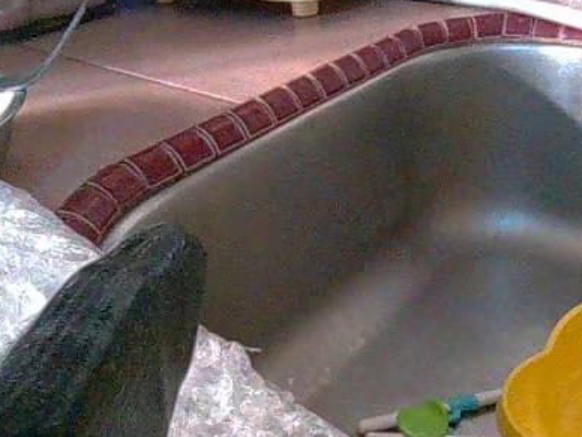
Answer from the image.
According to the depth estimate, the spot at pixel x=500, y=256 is 40.9 cm from the camera.
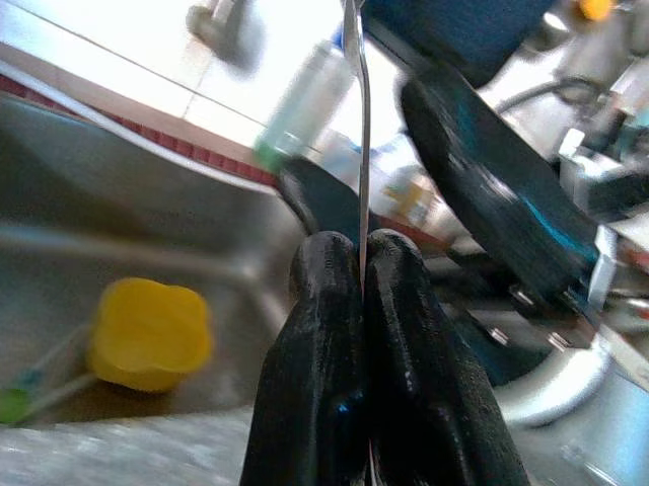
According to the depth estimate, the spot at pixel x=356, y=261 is 8.7 cm from the camera.
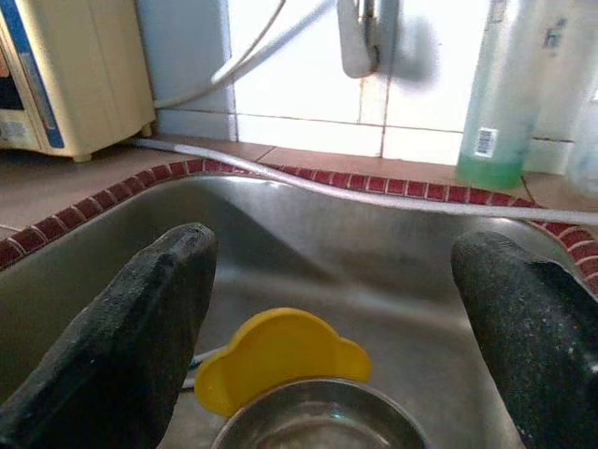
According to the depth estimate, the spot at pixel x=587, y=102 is 36.8 cm from the camera.
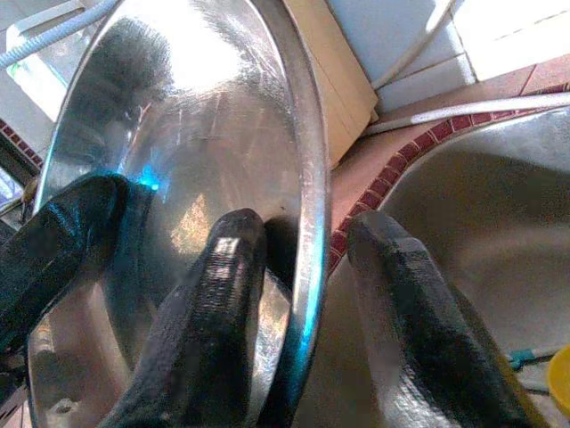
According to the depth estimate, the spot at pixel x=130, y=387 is 5.6 cm from the camera.
